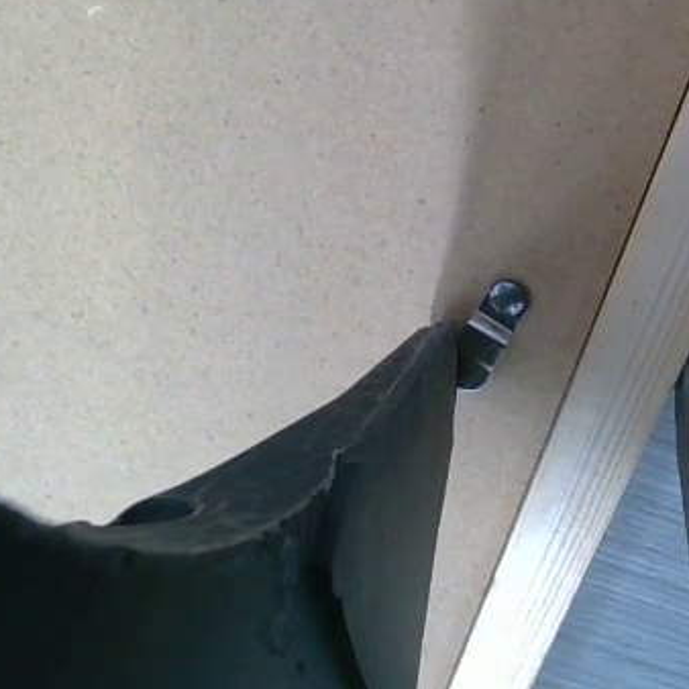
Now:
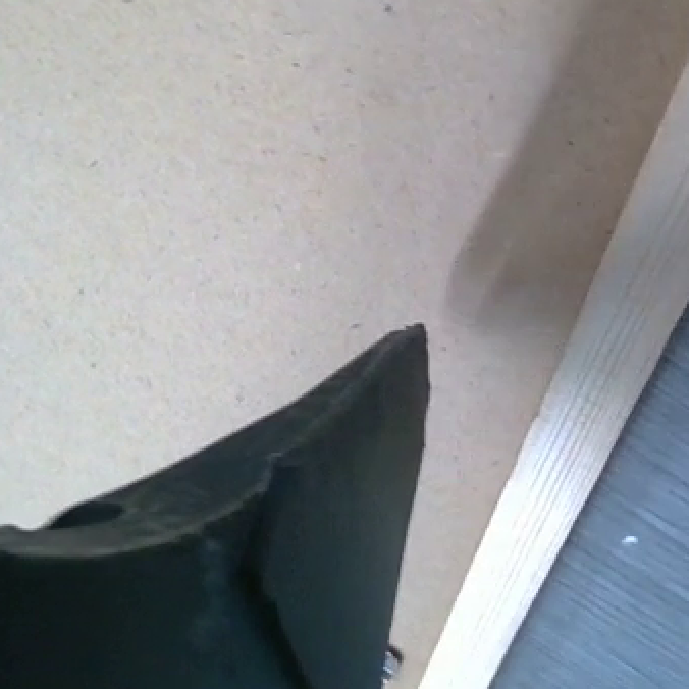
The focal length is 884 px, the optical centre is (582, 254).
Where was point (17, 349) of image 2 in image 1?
out of view
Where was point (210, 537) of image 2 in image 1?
on the gripper
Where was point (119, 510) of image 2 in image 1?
on the gripper
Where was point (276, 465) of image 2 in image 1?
on the gripper
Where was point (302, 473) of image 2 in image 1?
on the gripper
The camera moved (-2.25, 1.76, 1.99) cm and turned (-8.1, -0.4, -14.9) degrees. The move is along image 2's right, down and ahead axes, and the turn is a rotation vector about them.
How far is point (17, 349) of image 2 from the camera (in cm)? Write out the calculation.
In image 1: out of view, so can't triangulate
Depth by eye ≈ 21.0 cm
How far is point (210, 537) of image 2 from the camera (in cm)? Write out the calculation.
In image 1: it moves with the camera, so can't triangulate
Depth by eye ≈ 6.7 cm
